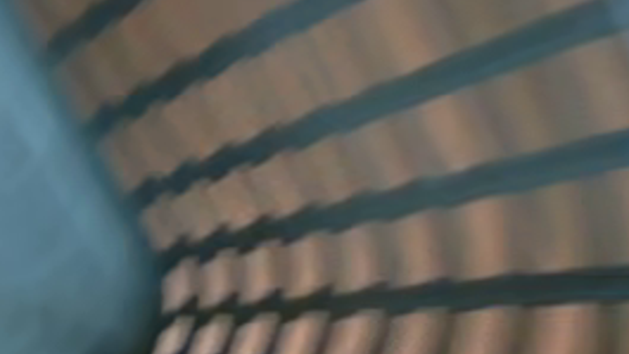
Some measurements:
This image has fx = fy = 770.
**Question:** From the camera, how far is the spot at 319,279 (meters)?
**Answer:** 0.279 meters

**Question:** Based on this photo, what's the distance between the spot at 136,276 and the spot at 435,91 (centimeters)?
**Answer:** 15.9 centimeters

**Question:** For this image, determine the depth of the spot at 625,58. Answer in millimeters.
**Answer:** 204 millimeters

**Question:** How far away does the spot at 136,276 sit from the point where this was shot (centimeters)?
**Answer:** 32.6 centimeters

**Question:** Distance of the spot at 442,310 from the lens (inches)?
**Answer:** 9.6 inches

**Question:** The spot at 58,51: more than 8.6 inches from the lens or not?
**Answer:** yes

